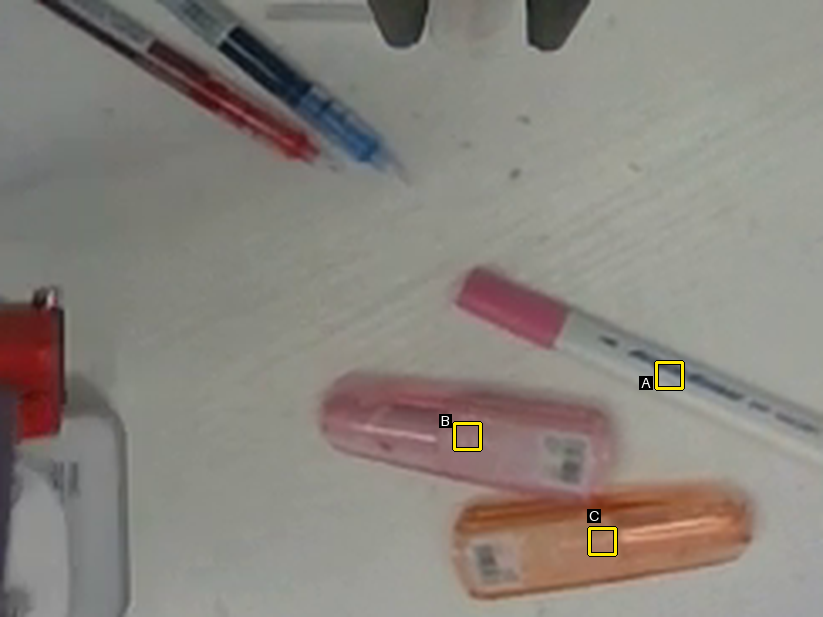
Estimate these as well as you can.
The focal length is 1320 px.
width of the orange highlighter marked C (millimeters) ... 25
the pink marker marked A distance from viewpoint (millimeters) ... 363
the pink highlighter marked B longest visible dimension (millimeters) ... 85
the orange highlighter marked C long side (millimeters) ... 84
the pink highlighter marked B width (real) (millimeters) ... 26
